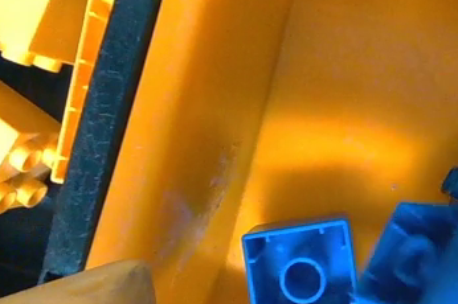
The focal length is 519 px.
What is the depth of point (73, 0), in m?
0.172
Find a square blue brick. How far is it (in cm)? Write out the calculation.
Position in the image: (300, 278)
Endpoints: (249, 289), (355, 274)
Size in pixels = sqrt((355 - 249)^2 + (289 - 274)^2) = 107 px
Actual size: about 3.1 cm
Distance from the camera = focal length * actual size / size in pixels = 519 * 3.1 / 107 = 15.0 cm
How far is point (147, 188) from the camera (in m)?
0.105
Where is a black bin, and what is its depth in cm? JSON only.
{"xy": [142, 20], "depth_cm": 11.0}
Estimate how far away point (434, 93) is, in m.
0.174
